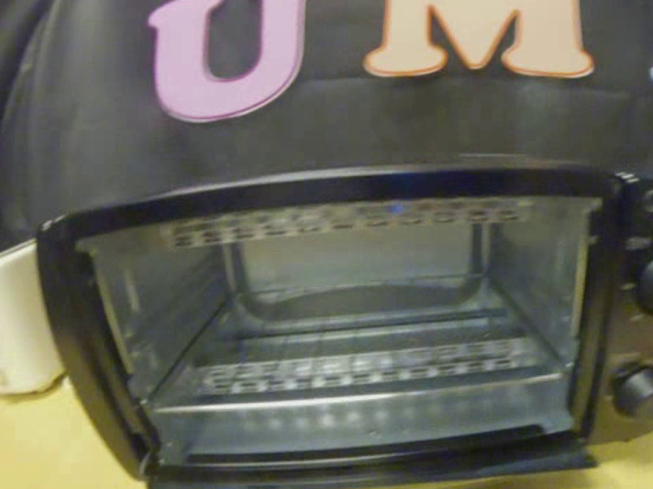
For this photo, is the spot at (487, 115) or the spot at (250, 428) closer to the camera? The spot at (250, 428)
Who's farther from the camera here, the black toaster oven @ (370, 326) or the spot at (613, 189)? The black toaster oven @ (370, 326)
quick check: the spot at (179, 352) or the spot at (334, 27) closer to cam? The spot at (179, 352)
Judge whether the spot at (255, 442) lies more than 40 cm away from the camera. No
